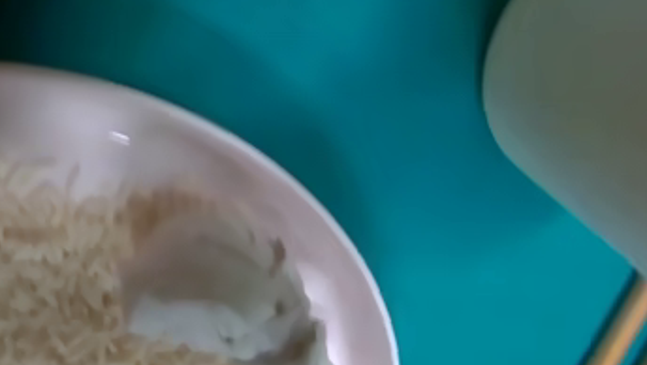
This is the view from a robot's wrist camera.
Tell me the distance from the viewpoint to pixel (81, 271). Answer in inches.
4.9 inches

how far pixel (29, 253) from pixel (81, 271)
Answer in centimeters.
1.2 centimeters

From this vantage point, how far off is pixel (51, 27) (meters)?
0.114 meters

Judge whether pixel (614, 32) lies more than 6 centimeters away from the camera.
Yes

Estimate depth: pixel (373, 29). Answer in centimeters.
13.6 centimeters

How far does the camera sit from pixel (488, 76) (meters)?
0.142 meters

